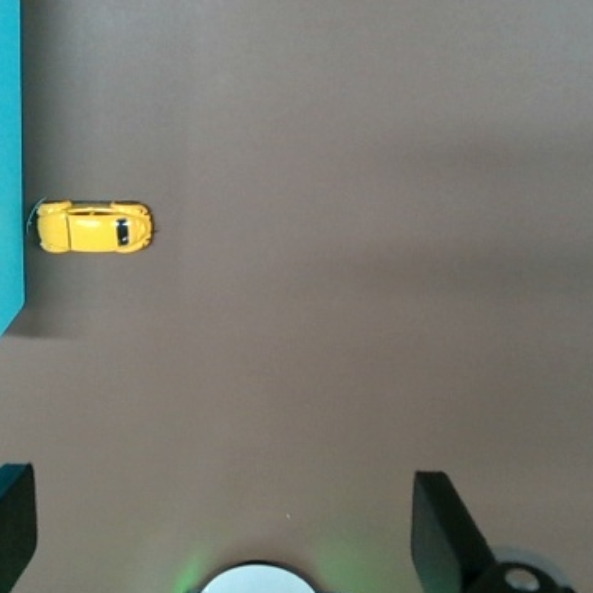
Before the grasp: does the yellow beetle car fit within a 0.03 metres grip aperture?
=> No
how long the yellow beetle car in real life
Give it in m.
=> 0.106 metres
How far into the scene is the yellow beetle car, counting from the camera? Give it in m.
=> 0.596 metres
